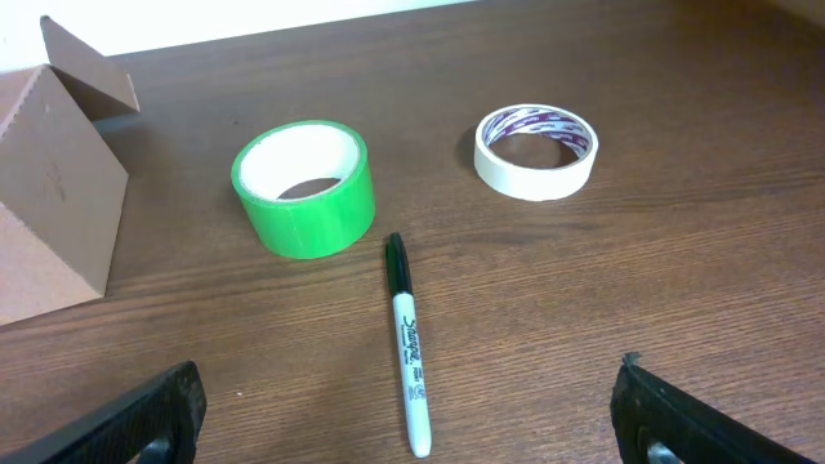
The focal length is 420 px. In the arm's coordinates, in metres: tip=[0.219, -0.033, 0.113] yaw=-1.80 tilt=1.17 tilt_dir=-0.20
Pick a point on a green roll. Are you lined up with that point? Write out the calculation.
Green roll: pixel (310, 221)
Spot straight below the gripper: below the image
Error right in the image: about -0.069 m
Error up in the image: about 0.140 m
Image right, in the arm's axes = (cos(yaw), sin(yaw)) = (cos(-1.80), sin(-1.80)) = (-0.227, -0.974)
Image up, in the arm's axes = (-sin(yaw), cos(yaw)) = (0.974, -0.227)
Move = error right * image right + error up * image up = -0.069 * (-0.227, -0.974) + 0.140 * (0.974, -0.227) = (0.152, 0.035) m
Goal = tip + move = (0.219, -0.033) + (0.152, 0.035) = (0.371, 0.002) m
Distance to move = sqrt(0.152^2 + 0.035^2) = 0.156 m
Lined up (within 0.02 m)? 0.156 >= 0.02, so no
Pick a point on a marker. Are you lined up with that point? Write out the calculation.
Marker: pixel (409, 348)
Spot straight below the gripper: below the image
Error right in the image: about -0.009 m
Error up in the image: about 0.068 m
Image right, in the arm's axes = (cos(yaw), sin(yaw)) = (cos(-1.80), sin(-1.80)) = (-0.227, -0.974)
Image up, in the arm's axes = (-sin(yaw), cos(yaw)) = (0.974, -0.227)
Move = error right * image right + error up * image up = -0.009 * (-0.227, -0.974) + 0.068 * (0.974, -0.227) = (0.068, -0.007) m
Goal = tip + move = (0.219, -0.033) + (0.068, -0.007) = (0.287, -0.040) m
Distance to move = sqrt(0.068^2 + (-0.007)^2) = 0.068 m
Lined up (within 0.02 m)? 0.068 >= 0.02, so no
